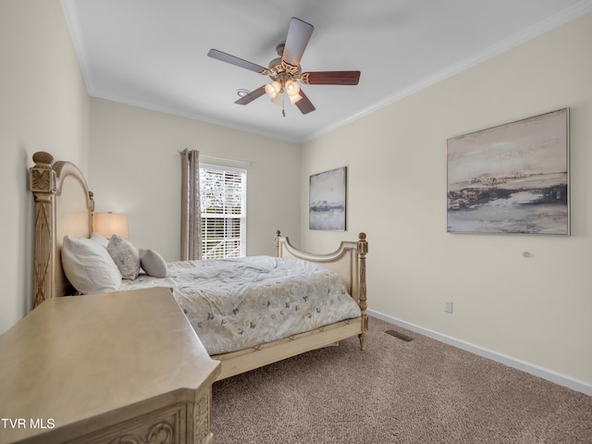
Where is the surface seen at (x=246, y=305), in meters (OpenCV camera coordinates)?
(-0.35, 0.59, 1.86)

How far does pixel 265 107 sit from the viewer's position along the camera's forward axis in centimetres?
351

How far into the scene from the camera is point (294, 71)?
213cm

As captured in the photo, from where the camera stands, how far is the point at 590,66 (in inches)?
73.3

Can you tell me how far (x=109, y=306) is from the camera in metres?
0.98

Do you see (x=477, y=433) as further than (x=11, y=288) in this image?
Yes

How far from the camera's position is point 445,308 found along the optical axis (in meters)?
2.69

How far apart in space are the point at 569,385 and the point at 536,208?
130cm

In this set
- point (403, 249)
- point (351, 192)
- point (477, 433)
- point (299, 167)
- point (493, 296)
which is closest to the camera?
point (477, 433)

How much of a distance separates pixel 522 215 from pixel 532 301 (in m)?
0.69

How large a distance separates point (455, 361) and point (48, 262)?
9.63 ft

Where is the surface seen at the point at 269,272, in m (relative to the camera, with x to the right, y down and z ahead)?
(-0.24, 0.47, 2.45)

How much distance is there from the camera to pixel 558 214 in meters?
1.96

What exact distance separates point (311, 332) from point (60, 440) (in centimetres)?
193

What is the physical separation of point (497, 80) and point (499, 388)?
2493 millimetres

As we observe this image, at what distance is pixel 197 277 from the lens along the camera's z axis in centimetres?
223

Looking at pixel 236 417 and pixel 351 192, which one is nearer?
pixel 236 417

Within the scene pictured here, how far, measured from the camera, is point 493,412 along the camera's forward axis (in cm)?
167

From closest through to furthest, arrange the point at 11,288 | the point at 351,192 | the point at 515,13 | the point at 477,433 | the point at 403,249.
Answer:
the point at 11,288, the point at 477,433, the point at 515,13, the point at 403,249, the point at 351,192

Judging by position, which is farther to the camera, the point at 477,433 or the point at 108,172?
the point at 108,172

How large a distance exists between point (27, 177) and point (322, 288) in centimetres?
196

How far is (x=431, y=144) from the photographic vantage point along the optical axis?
2.83m

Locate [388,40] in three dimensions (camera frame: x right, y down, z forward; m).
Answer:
(0.79, -1.54, 2.25)
